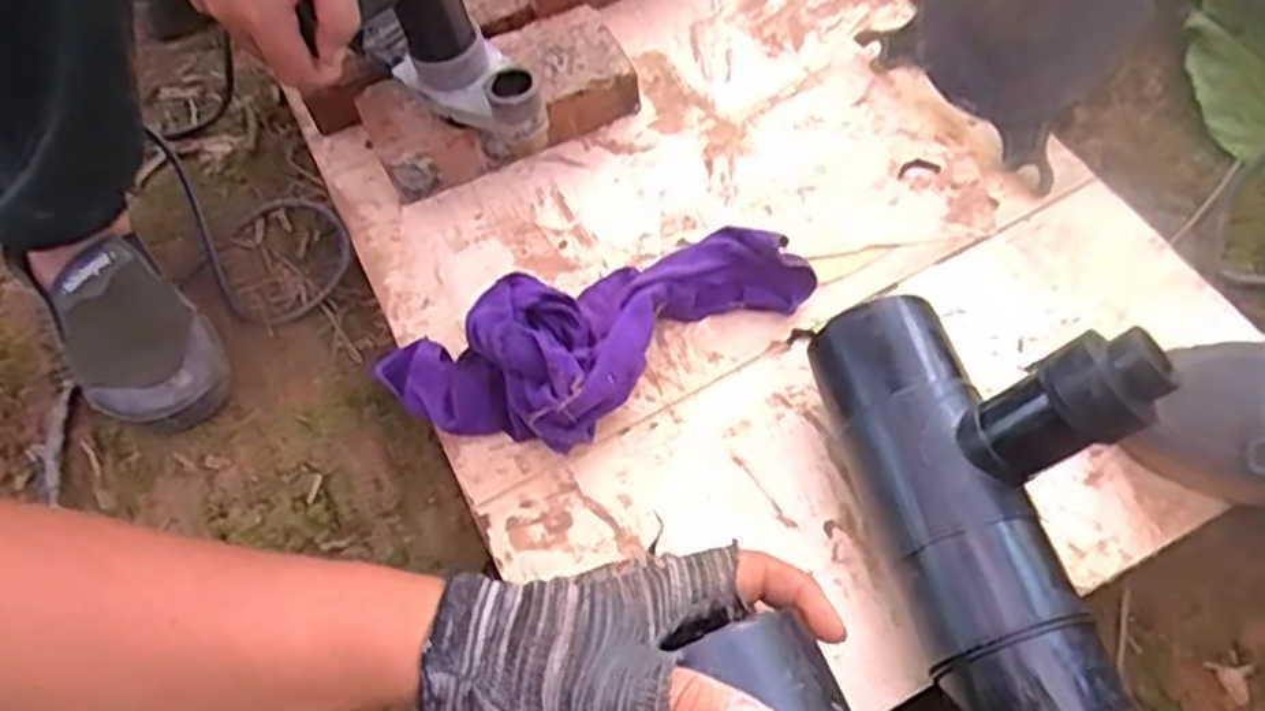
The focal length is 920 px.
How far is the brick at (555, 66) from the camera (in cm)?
80.2
